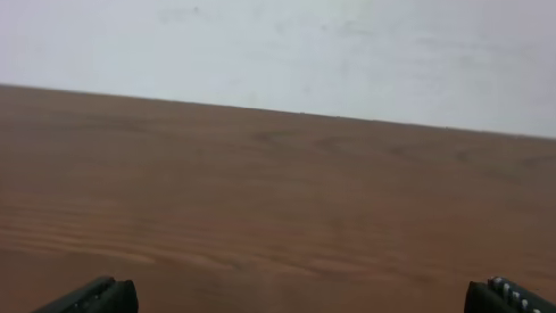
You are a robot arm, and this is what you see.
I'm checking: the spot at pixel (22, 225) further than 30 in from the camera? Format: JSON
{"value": false}

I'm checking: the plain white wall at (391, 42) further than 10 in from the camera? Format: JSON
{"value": true}

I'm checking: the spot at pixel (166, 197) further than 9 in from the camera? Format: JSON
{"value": true}

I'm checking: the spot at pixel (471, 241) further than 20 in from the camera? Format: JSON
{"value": false}

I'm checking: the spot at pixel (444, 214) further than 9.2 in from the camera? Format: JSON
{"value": true}

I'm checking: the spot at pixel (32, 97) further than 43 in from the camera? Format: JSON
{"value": false}

